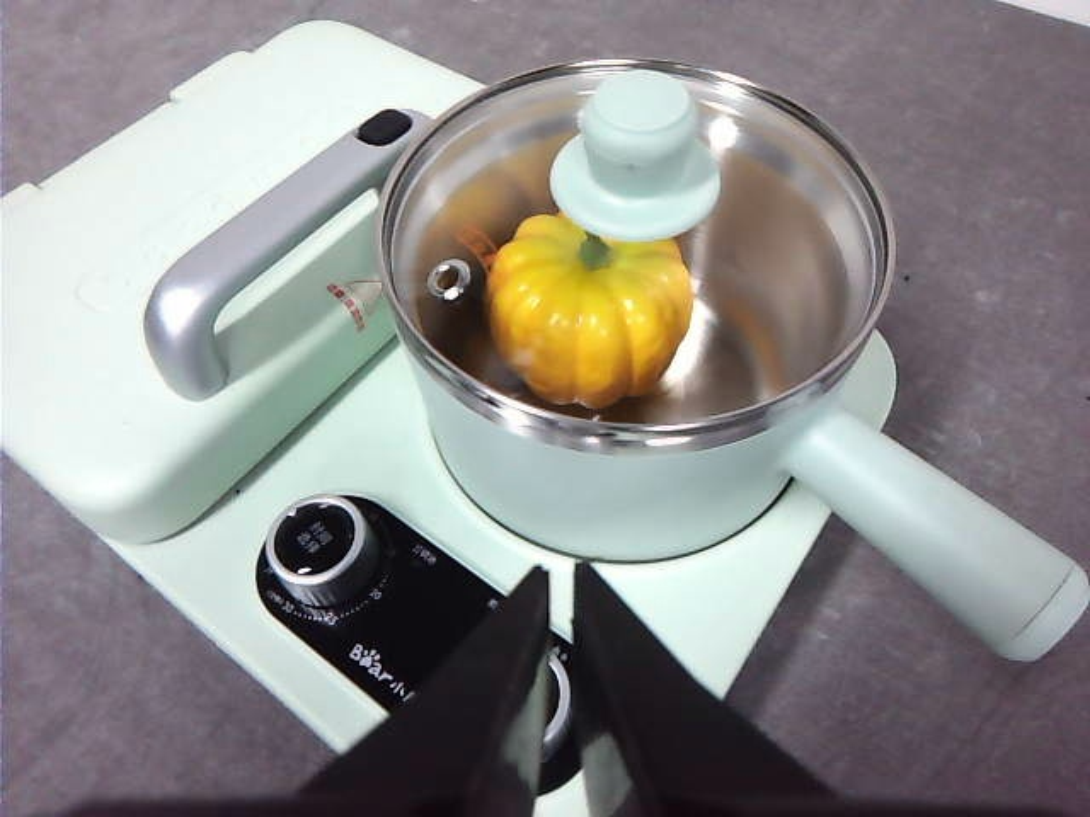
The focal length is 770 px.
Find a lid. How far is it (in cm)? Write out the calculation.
Position in the image: (636, 189)
Endpoints: (382, 255), (891, 255)
Apparent size = 891 - 382 = 509 px
True size: about 15.3 cm
Depth = focal length * true size / apparent size = 770 * 15.3 / 509 = 23.1 cm
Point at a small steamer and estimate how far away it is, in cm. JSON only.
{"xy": [682, 460], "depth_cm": 21.0}
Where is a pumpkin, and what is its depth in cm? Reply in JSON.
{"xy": [588, 308], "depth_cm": 27.3}
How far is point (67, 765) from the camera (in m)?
0.289
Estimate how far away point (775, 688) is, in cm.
30.1
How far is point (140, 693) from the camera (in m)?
0.304
